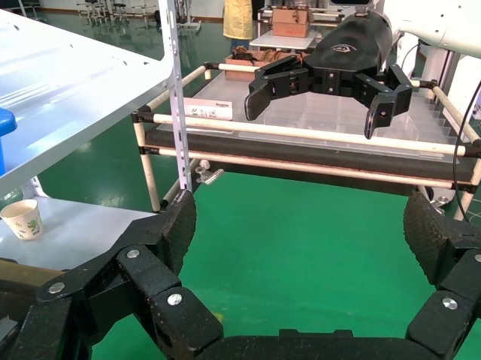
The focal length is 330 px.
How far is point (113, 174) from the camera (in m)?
2.170
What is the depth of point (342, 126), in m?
1.126
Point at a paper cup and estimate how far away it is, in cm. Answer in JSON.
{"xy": [21, 213], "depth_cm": 76.7}
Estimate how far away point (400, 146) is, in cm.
96.6
